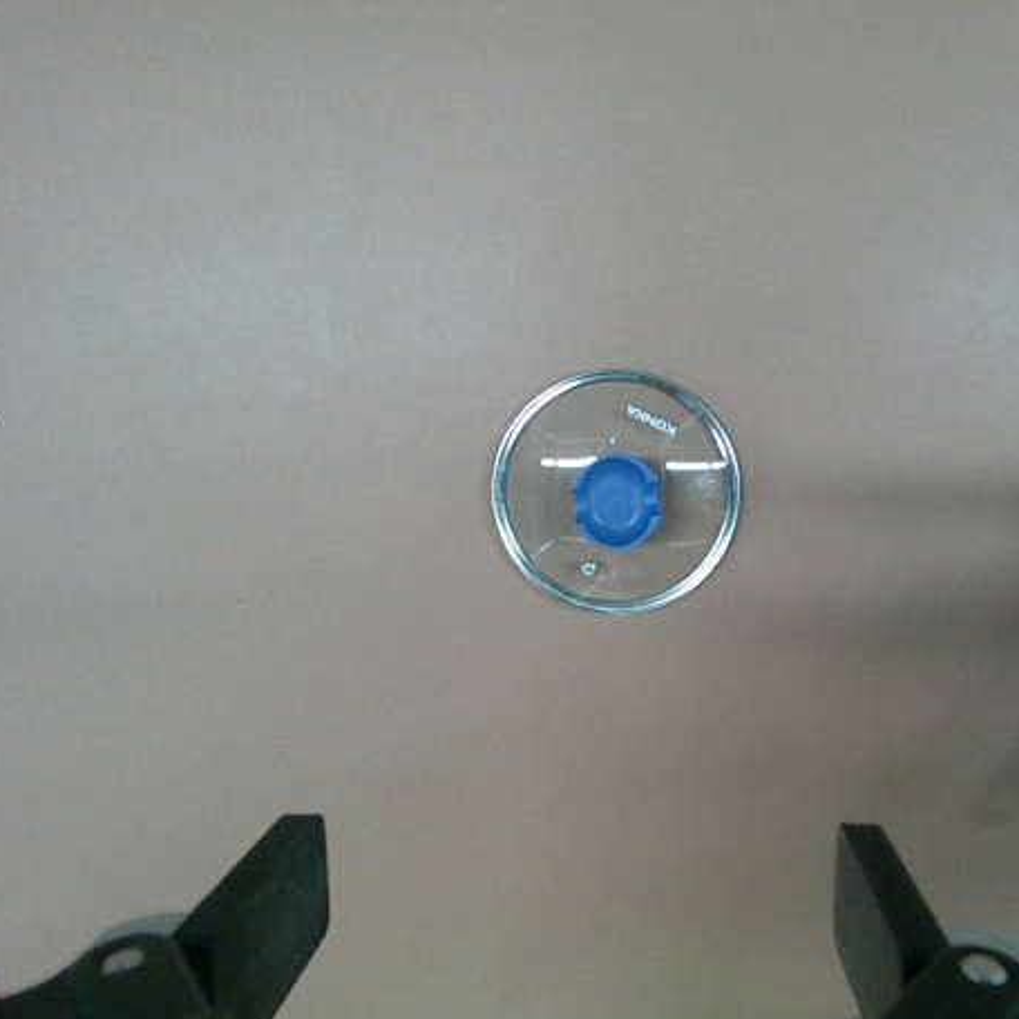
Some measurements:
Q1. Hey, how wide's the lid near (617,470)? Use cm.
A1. 17.3cm, roughly.

